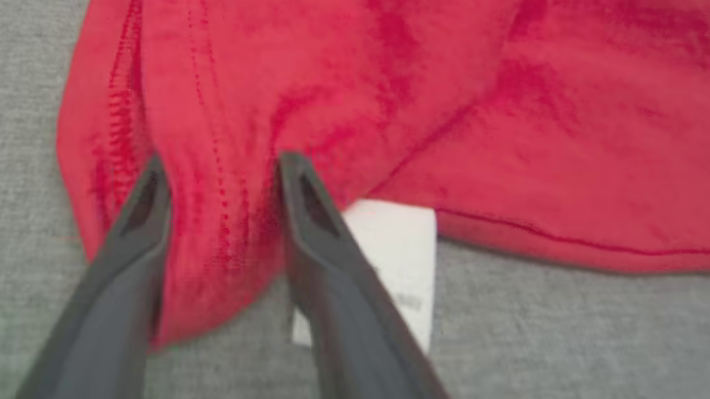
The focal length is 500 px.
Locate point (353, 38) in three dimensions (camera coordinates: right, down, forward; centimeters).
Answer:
(0.0, -4.5, 13.8)

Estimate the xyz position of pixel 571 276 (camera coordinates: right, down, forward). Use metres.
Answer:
(0.048, 0.017, 0.129)

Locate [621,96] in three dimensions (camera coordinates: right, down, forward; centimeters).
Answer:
(7.3, -3.0, 15.4)

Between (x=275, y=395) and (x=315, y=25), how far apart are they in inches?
3.69

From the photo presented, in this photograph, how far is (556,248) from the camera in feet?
0.42

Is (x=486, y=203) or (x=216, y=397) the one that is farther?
(x=486, y=203)

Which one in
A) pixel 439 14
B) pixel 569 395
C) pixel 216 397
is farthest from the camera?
pixel 439 14

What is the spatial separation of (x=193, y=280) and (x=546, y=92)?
0.362ft

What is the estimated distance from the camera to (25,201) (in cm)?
9.3

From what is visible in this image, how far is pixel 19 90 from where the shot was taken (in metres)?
0.11

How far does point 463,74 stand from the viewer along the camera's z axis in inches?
5.19

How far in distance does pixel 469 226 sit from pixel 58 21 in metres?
0.12

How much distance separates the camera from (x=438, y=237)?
0.12 m

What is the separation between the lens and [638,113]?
154mm

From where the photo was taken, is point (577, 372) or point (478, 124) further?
point (478, 124)

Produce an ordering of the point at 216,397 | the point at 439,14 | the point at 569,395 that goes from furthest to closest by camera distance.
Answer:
the point at 439,14
the point at 569,395
the point at 216,397

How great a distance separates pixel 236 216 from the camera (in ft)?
0.31

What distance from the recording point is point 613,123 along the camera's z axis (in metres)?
0.15

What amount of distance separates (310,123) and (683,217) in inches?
3.79

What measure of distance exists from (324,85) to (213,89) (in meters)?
0.03

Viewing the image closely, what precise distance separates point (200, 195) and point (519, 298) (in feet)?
0.24

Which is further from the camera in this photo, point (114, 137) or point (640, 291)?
point (640, 291)

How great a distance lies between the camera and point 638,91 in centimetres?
15.7
